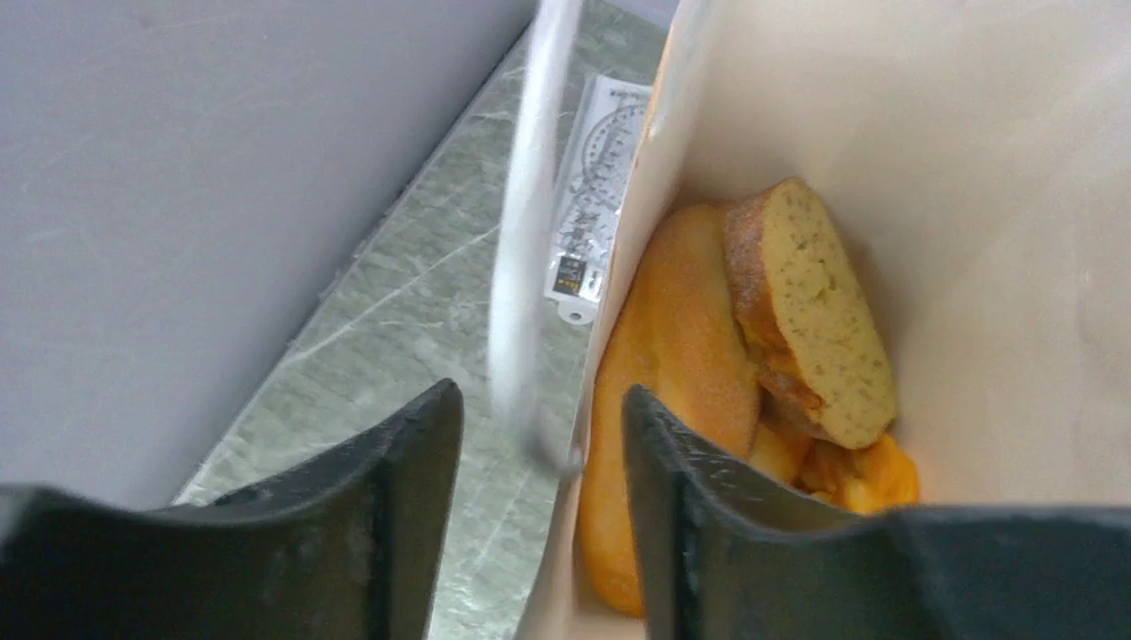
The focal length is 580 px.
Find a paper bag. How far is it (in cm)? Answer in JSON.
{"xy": [979, 234], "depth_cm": 20.7}
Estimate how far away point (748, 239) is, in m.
0.225
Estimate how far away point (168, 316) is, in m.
0.327
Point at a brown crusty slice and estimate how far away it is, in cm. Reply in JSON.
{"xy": [803, 312], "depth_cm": 22.2}
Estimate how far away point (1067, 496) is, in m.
0.154
